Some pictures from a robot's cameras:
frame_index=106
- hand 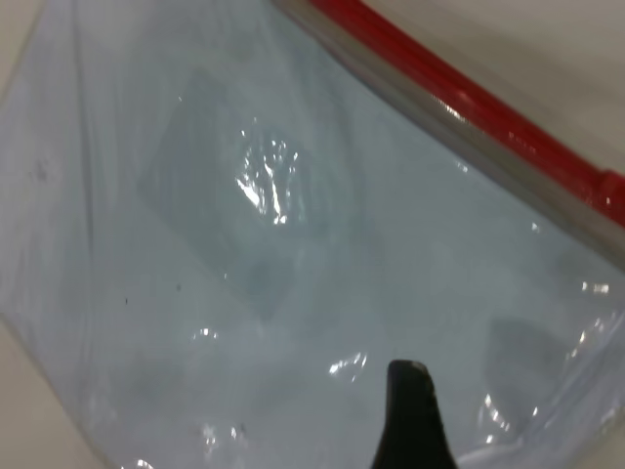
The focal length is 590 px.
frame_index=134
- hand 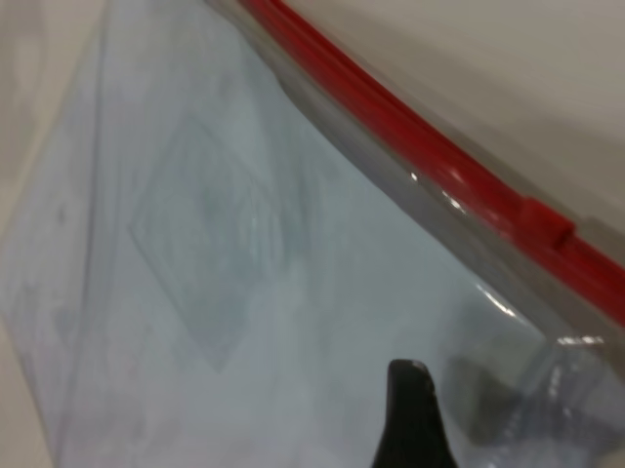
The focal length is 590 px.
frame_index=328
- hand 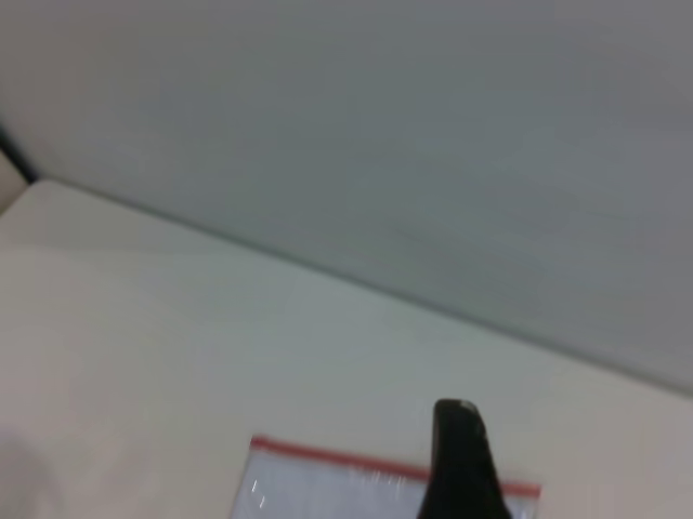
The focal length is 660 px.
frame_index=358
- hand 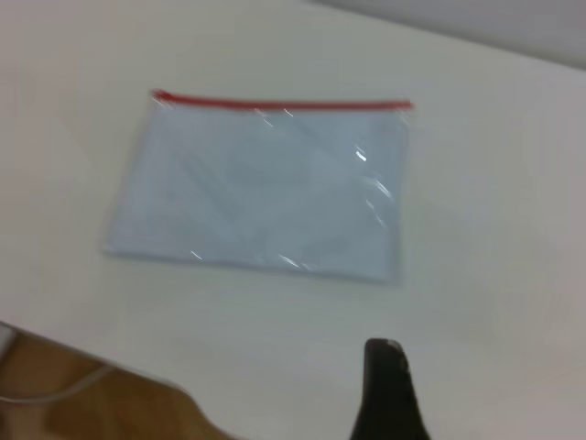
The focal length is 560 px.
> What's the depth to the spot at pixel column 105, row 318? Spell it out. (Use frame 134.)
Twenty-nine centimetres.
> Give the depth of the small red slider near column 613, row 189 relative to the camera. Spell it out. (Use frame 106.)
Eighteen centimetres.
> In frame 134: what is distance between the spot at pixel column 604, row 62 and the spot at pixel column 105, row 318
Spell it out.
Twenty-four centimetres.
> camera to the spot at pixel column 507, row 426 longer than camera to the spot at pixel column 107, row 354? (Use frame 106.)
No.
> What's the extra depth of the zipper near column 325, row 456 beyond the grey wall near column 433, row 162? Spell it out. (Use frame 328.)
Seventeen centimetres.
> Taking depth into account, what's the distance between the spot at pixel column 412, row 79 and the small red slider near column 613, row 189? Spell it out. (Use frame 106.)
Eight centimetres.
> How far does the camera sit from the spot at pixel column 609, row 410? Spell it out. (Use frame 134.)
Thirteen centimetres.
